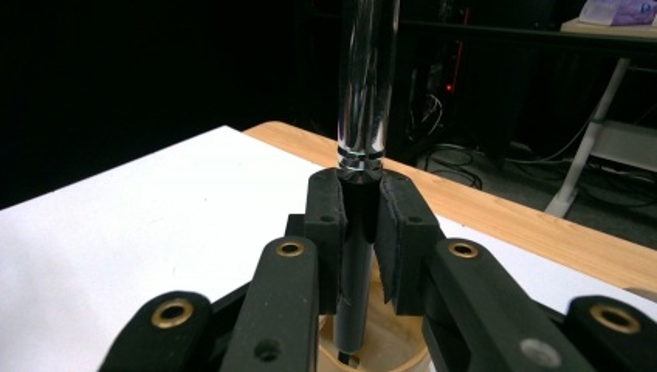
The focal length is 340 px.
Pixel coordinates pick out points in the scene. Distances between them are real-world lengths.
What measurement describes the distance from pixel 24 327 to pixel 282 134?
0.394 meters

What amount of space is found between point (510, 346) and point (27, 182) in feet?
3.136

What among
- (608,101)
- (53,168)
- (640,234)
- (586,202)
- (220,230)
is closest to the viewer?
(220,230)

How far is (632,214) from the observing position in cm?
139.6

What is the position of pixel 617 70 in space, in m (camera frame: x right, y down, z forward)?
(0.962, -0.384, 1.111)

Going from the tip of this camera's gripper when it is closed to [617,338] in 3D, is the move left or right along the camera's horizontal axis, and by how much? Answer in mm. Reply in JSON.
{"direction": "right", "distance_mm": 35}

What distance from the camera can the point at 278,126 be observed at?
587 millimetres

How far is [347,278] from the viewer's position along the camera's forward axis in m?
0.099

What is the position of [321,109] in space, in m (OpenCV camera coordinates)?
(-0.028, -0.346, 1.522)

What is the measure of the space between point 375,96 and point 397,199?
0.026m

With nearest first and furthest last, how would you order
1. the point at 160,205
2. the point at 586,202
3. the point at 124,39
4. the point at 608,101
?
the point at 160,205 → the point at 124,39 → the point at 608,101 → the point at 586,202

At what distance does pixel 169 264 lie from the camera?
29.5 centimetres

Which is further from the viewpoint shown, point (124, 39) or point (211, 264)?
point (124, 39)

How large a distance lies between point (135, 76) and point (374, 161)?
95.3 centimetres

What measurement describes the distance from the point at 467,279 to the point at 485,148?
5.781 ft

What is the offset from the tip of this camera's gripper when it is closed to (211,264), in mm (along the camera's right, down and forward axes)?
(-110, 62, 180)

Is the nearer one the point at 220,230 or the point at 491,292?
the point at 491,292

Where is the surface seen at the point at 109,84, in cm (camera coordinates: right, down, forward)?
(-52.8, -24.5, 80.7)

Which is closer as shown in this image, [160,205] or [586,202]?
[160,205]

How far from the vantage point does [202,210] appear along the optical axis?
36.0 centimetres

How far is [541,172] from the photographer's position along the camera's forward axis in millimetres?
1676

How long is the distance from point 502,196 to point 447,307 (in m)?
1.658

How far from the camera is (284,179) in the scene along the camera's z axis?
40.5cm

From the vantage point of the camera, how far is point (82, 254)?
1.010 feet

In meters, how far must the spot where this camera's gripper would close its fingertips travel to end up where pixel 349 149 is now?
0.030

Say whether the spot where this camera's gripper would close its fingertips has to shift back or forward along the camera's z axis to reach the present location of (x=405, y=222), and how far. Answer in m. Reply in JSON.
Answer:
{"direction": "back", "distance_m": 0.039}

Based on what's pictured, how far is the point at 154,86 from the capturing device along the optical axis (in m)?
0.897
